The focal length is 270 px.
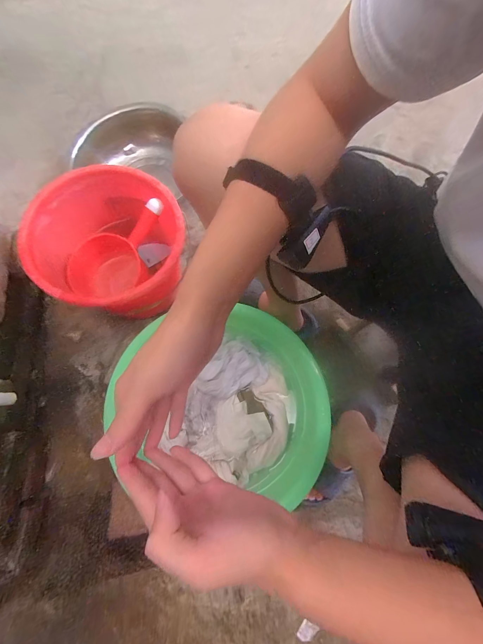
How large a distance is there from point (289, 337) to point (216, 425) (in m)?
0.256

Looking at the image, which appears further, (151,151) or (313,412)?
(151,151)

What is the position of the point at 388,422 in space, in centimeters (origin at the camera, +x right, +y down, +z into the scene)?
(35.7, 24.6, 66.9)

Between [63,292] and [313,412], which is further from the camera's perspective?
[313,412]

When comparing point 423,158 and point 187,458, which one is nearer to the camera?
point 187,458

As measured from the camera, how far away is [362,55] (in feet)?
0.651

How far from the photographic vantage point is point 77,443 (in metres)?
0.718

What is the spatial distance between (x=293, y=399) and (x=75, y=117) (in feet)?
4.132

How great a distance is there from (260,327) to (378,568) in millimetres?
472

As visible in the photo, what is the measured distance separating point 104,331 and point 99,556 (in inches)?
21.02

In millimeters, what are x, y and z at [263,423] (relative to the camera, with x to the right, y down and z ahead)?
(48, 223, 600)

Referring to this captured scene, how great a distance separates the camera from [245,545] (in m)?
0.179

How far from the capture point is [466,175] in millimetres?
238

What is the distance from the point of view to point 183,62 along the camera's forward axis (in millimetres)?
1022

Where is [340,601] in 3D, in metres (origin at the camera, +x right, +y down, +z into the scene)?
(0.063, 0.179, 0.175)

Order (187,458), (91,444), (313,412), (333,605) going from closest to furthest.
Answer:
1. (333,605)
2. (187,458)
3. (313,412)
4. (91,444)

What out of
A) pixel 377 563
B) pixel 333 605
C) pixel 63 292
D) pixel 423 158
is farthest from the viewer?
pixel 423 158

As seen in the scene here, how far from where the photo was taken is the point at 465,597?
0.180 meters

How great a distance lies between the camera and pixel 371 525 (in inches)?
15.61

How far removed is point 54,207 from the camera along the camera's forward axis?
0.596 m

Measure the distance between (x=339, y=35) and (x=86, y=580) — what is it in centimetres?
99.4

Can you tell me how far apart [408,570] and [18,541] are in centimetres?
79.7

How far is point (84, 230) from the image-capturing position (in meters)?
0.651
